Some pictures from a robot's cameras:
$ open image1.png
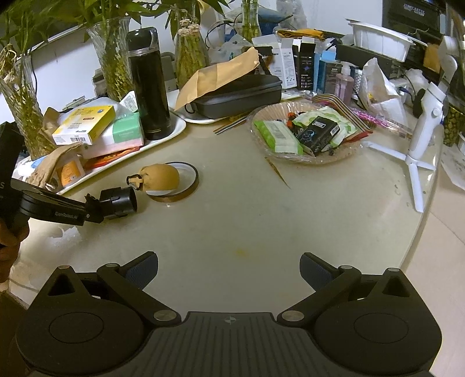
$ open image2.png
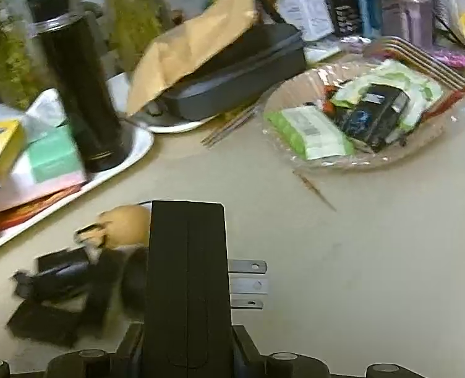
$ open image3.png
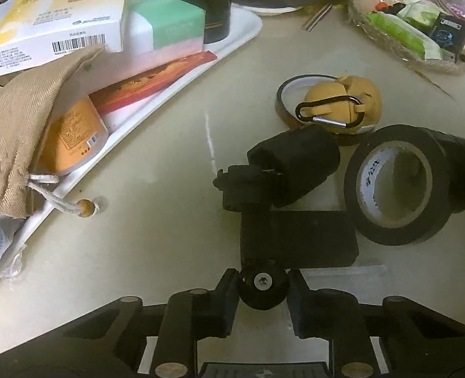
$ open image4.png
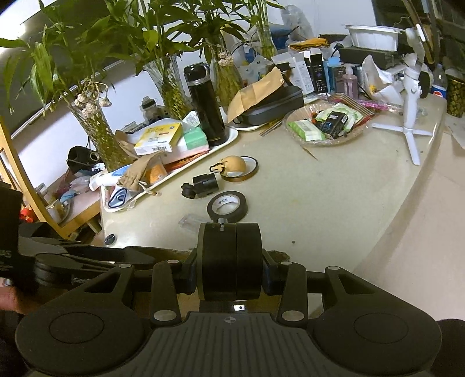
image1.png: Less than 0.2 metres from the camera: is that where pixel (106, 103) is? no
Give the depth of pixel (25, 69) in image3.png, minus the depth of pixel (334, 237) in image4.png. -0.114 metres
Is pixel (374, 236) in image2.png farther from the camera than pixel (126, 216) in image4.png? no
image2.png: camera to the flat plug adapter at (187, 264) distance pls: 0.133 metres
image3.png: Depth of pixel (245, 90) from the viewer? 0.280 metres
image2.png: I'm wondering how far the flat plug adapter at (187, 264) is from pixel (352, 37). 0.706 metres
